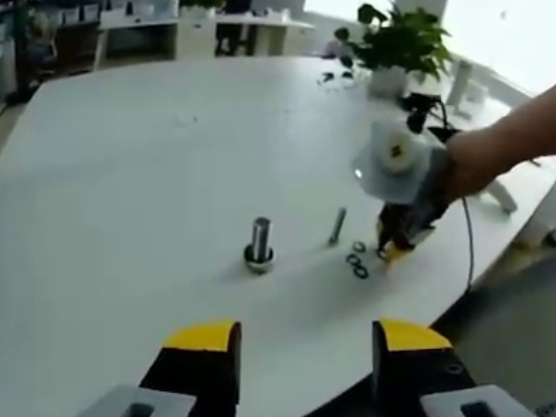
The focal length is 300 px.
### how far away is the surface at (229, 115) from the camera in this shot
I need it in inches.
Around 26.5 in.

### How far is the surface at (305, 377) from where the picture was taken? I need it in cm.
Around 25.4 cm.

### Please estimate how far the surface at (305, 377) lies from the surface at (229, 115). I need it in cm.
Around 58.0 cm.

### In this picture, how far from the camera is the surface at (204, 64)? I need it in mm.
Around 1035 mm.

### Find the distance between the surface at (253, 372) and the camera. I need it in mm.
Around 254 mm.

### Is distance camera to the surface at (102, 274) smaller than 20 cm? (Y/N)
N.

